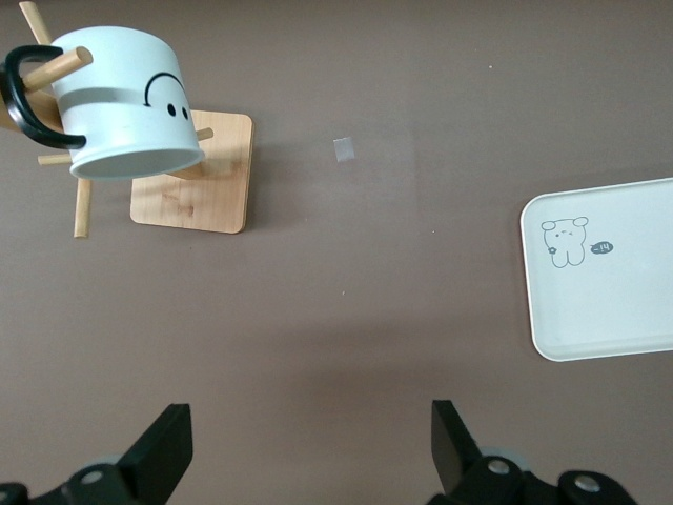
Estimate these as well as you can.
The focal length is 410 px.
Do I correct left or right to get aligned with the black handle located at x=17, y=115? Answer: left
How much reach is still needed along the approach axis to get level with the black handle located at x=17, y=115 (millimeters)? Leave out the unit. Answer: 80
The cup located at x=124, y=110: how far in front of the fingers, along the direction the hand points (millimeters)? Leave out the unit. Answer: 104
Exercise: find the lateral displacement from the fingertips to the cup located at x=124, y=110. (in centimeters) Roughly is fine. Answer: left by 13
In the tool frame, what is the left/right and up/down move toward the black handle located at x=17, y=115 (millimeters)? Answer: left by 175 / up by 137
